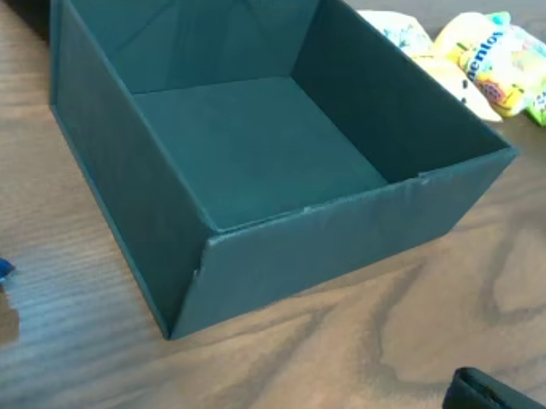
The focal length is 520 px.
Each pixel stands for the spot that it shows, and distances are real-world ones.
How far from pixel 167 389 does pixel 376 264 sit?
15.0 cm

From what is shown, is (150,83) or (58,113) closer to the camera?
(58,113)

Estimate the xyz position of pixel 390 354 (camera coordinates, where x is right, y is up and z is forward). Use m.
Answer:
(0.060, -0.078, 0.278)

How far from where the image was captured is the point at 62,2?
0.259 metres

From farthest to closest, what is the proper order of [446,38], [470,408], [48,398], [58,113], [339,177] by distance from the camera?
[446,38]
[339,177]
[58,113]
[48,398]
[470,408]

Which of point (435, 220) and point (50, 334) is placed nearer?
point (50, 334)

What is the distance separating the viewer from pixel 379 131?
0.371m

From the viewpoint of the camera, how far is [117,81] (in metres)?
0.226

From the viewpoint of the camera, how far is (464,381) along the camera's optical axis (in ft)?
0.308

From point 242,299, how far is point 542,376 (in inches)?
6.97

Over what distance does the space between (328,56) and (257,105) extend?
64 mm

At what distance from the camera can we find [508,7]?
2.365ft

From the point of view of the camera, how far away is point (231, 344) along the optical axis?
249 mm

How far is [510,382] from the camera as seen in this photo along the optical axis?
0.957 feet

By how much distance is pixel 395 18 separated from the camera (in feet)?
1.664

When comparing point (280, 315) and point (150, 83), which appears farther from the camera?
point (150, 83)

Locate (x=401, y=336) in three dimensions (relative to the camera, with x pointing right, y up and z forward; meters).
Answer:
(0.068, -0.071, 0.288)

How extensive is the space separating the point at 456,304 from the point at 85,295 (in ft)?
0.694

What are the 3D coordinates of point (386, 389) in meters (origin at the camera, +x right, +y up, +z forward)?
(0.054, -0.091, 0.262)

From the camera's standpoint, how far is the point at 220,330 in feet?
0.828

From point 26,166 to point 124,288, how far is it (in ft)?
0.321

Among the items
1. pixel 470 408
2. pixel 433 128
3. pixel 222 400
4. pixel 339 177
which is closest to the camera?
pixel 470 408

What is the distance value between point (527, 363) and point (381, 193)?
15.2 centimetres
